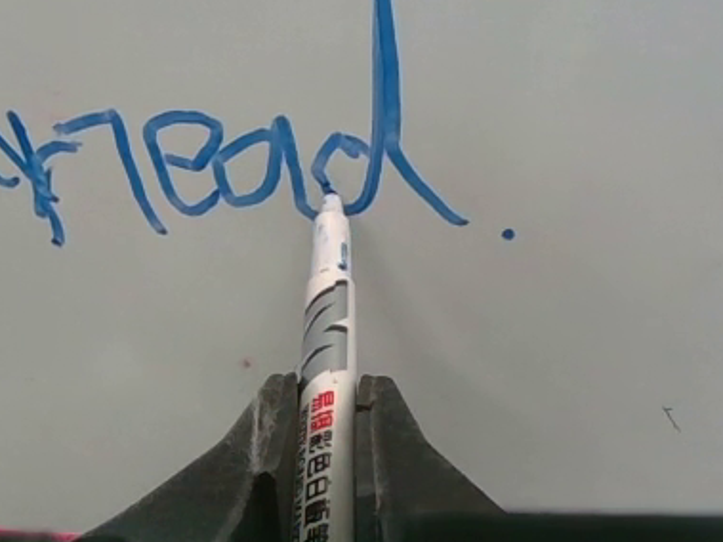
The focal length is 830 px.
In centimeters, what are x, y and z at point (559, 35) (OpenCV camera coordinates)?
(4.1, -4.9, 17.2)

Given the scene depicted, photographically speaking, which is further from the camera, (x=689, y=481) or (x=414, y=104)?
(x=689, y=481)

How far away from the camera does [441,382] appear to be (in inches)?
8.84

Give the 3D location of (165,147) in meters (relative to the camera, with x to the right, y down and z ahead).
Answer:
(-0.047, -0.029, 0.200)

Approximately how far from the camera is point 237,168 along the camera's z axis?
200 mm

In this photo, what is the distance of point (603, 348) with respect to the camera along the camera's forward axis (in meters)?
0.211

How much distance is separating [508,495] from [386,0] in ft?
0.476

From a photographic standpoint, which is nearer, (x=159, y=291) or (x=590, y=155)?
(x=590, y=155)

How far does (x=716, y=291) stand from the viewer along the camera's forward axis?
19.8 centimetres

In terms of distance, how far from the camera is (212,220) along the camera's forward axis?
208mm

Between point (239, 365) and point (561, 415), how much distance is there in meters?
0.090

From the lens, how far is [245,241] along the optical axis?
0.210 m

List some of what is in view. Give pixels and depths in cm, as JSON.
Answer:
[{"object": "marker", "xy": [329, 327], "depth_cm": 15.2}]

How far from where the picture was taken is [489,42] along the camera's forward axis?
17.5cm

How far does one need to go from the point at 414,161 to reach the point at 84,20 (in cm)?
8.0

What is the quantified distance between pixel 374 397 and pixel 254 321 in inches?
3.98

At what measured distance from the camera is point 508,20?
172mm

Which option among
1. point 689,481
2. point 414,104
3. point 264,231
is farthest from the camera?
point 689,481
